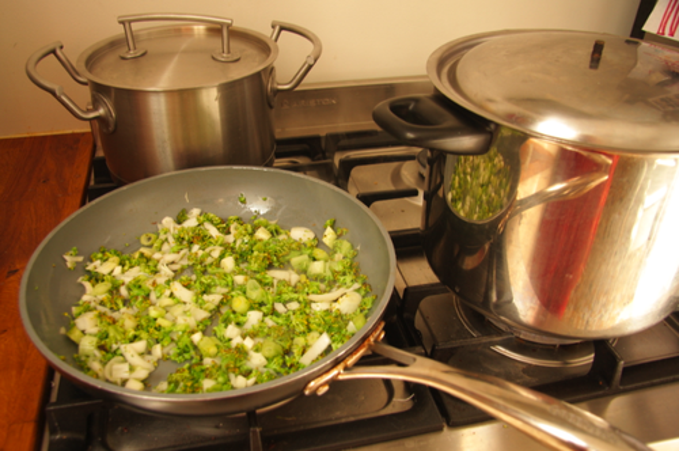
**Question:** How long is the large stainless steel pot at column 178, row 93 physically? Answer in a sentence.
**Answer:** The length of the large stainless steel pot at column 178, row 93 is about 0.230 metres.

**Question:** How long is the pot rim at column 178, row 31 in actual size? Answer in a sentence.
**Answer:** Judging from the image, the pot rim at column 178, row 31 is about 0.187 metres long.

